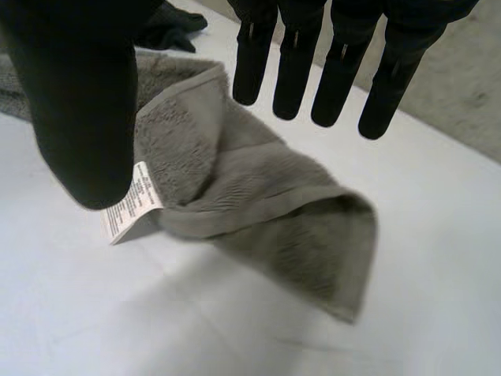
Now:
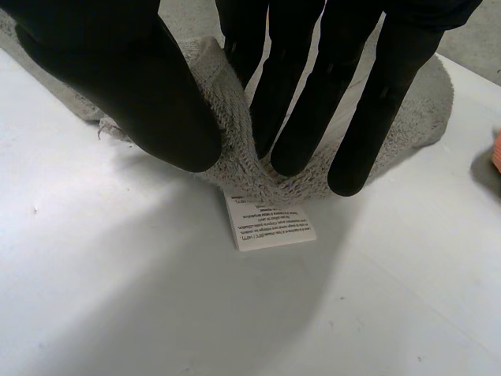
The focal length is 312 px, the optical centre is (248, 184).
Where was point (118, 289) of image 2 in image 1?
out of view
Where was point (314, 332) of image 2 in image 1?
out of view
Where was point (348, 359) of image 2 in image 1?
out of view
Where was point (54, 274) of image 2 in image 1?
out of view
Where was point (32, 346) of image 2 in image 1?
out of view
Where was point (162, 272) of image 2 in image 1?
out of view
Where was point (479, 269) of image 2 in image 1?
out of view
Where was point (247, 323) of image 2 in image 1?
out of view
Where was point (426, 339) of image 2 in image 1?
out of view
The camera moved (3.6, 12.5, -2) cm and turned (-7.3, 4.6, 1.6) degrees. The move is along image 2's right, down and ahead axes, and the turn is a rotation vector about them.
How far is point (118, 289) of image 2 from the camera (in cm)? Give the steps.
Match in image 1: out of view, so can't triangulate
Depth by eye ≈ 11.4 cm
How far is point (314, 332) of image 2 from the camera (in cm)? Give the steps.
Match in image 1: out of view, so can't triangulate
Depth by eye ≈ 12.6 cm
